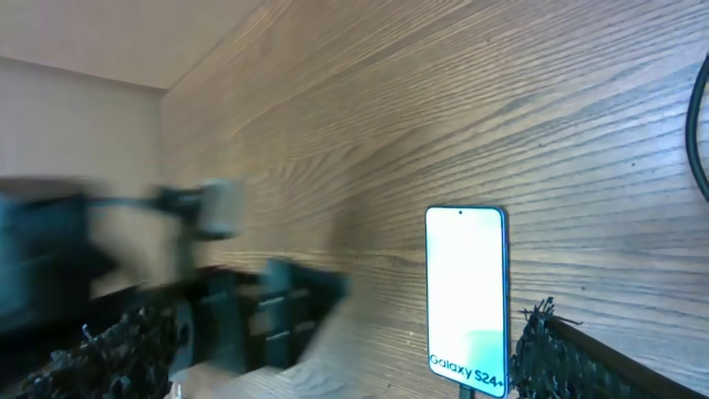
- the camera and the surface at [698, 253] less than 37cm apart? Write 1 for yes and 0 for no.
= 1
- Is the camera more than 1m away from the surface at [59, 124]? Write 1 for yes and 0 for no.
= 0
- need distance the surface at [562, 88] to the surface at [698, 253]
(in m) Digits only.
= 0.134
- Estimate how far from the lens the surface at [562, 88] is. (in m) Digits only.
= 0.261
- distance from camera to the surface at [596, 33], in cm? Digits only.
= 24.5
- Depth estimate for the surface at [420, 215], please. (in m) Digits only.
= 0.352
